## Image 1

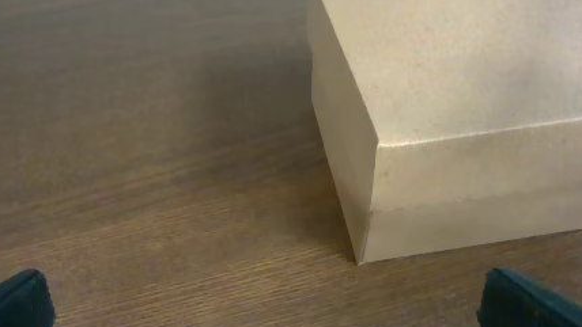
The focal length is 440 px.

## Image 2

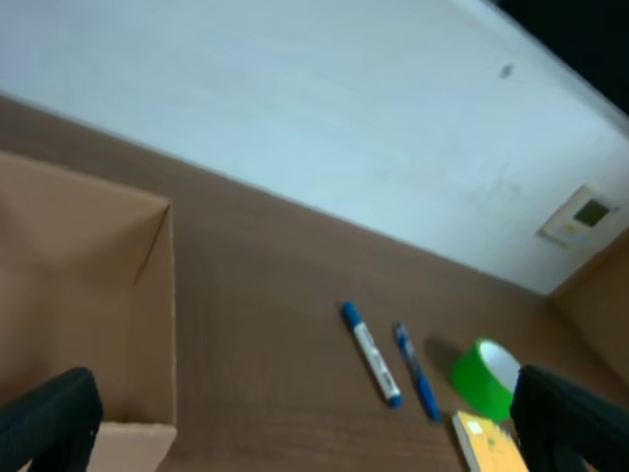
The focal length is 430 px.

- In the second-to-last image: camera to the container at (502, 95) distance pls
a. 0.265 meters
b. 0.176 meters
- b. 0.176 meters
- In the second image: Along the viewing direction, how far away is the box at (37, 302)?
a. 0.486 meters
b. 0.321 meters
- b. 0.321 meters
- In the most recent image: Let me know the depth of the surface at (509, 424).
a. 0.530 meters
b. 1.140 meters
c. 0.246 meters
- a. 0.530 meters
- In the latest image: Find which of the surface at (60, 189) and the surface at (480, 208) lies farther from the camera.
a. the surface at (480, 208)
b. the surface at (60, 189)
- a. the surface at (480, 208)
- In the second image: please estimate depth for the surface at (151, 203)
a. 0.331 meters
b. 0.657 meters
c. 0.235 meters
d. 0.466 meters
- a. 0.331 meters
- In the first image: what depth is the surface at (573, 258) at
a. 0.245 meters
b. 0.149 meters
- a. 0.245 meters
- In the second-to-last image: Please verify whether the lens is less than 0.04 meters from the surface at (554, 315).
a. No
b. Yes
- a. No
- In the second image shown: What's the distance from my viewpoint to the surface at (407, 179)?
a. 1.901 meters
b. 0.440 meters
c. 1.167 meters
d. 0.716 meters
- d. 0.716 meters
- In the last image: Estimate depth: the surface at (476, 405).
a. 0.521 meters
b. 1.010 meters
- a. 0.521 meters
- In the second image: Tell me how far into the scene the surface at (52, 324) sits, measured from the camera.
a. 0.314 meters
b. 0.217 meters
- a. 0.314 meters
